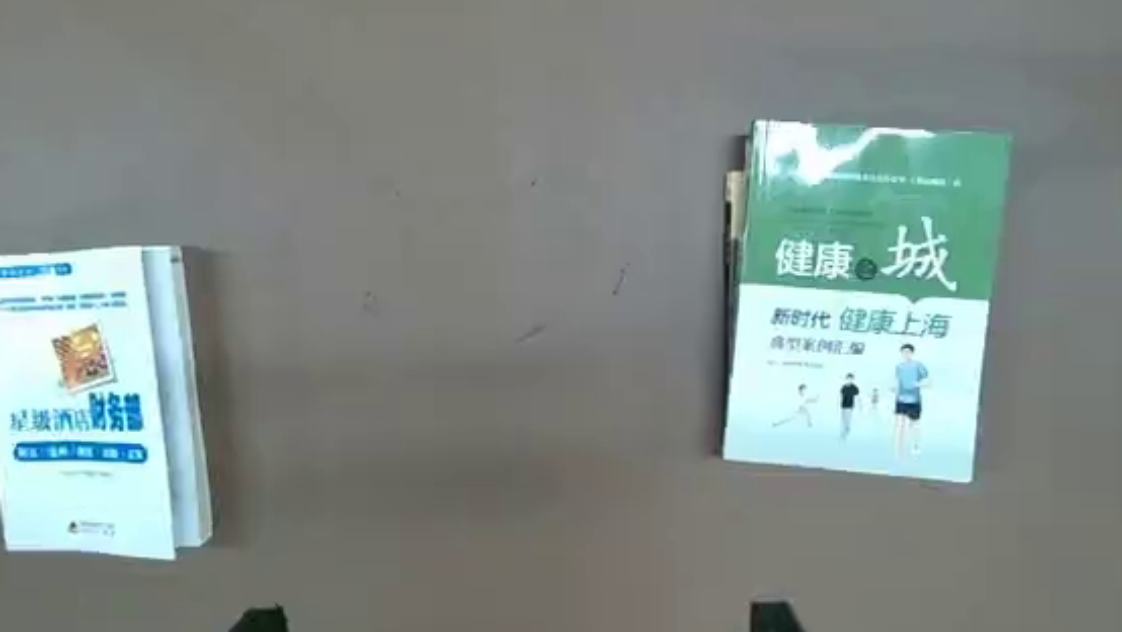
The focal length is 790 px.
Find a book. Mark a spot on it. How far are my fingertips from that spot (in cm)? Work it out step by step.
Where the fingertips would meet: at (526, 608), depth ~ 15.6 cm
Book: at (865, 238), depth ~ 53.7 cm
Ahead = object depth - fingertip depth = 53.7 - 15.6 = 38.1 cm
Right of the fingertips ~ 21.2 cm
Down from the fingertips ~ -12.0 cm
Total distance = sqrt(ahead**2 + right**2 + down**2) = sqrt(38.1**2 + 21.2**2 + (-12.0)**2) = 45.2 cm
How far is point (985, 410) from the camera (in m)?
0.581
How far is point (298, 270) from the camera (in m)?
0.611
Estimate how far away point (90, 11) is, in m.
0.604
